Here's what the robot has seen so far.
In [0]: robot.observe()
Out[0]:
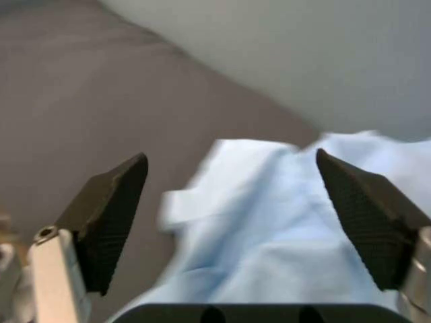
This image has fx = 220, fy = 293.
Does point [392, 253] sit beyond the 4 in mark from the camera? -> nope
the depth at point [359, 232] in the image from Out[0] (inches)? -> 4 in
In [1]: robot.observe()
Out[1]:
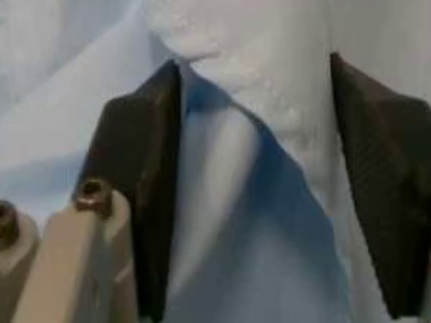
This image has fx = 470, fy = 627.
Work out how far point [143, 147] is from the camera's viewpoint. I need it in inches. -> 4 in
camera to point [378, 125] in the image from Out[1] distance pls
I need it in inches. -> 4 in
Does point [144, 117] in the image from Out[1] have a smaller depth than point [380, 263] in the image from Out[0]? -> nope
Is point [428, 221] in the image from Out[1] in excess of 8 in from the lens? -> nope
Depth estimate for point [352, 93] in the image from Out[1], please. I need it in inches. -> 5 in
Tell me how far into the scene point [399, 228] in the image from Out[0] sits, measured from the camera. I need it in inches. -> 3 in
